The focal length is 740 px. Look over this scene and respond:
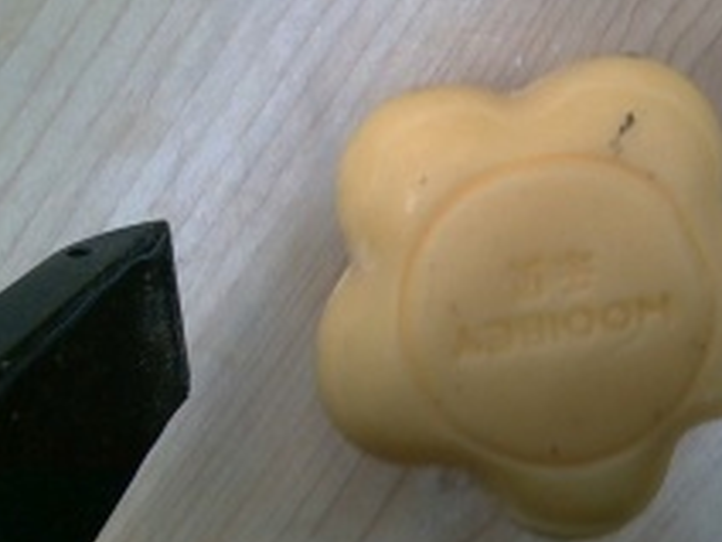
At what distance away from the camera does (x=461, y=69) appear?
11.6cm

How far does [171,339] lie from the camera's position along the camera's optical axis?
9.0cm

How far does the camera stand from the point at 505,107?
3.65 inches

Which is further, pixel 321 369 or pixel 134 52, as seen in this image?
pixel 134 52

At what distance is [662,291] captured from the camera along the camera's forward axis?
84mm

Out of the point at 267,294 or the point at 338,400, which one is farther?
the point at 267,294

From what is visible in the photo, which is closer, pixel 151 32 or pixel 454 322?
pixel 454 322

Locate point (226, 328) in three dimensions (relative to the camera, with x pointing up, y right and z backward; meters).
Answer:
(-0.010, -0.022, -0.128)

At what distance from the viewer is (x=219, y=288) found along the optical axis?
0.127 meters

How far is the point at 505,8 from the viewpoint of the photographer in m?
0.113

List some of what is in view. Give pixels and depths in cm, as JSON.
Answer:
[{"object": "flower-shaped yellow soap bar", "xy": [556, 294], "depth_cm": 8.6}]

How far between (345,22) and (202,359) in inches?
2.39

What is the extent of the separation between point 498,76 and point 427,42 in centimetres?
1.3

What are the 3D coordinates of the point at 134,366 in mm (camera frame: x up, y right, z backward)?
(-10, -23, -82)

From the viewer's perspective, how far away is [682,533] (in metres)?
0.123

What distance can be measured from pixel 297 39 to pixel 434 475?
0.076 meters

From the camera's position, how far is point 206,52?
0.121 meters
